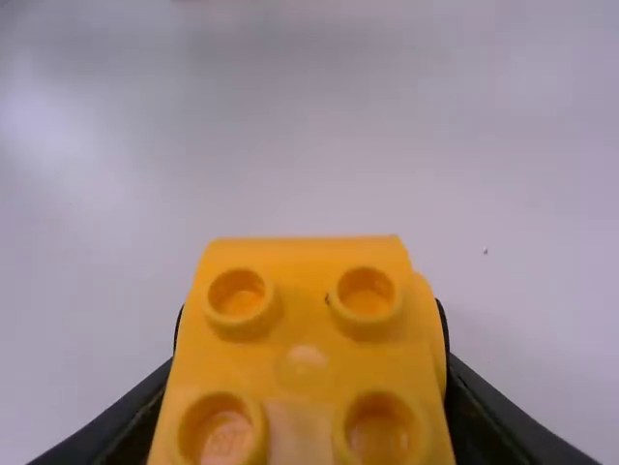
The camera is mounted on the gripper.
is pixel (347,405) further away than 4 centimetres from cam
(Y/N) Y.
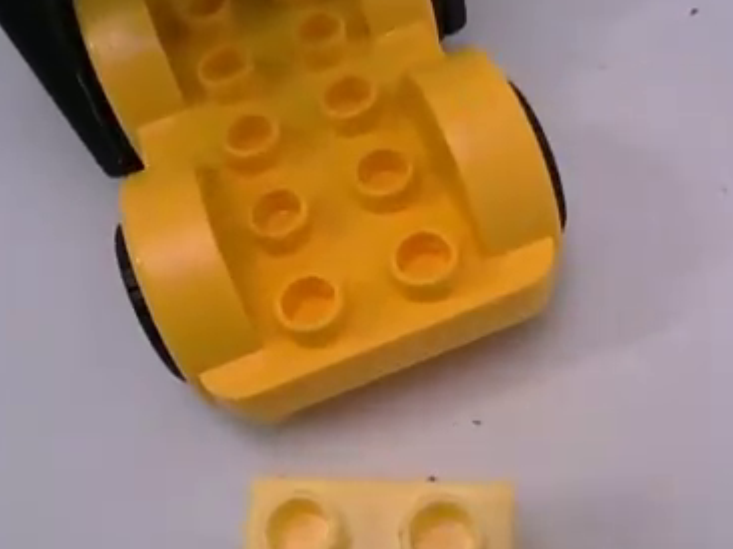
is pixel (691,513) further away than 20 centimetres from cam
(Y/N) N.
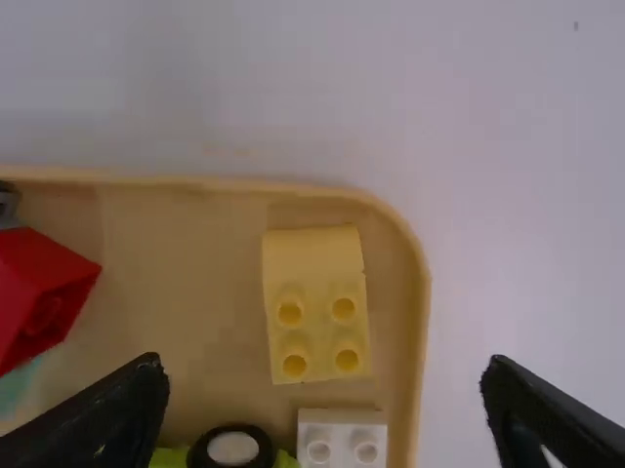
is the white block at (342,440) further away than 7 centimetres from cam
(Y/N) Y.
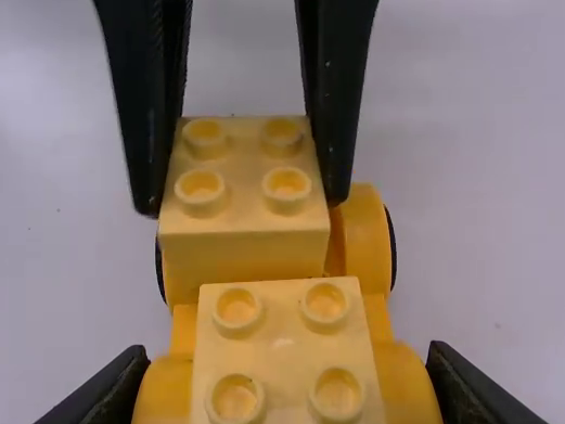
is the brick at (245,193) further away than 19 centimetres from cam
(Y/N) N.
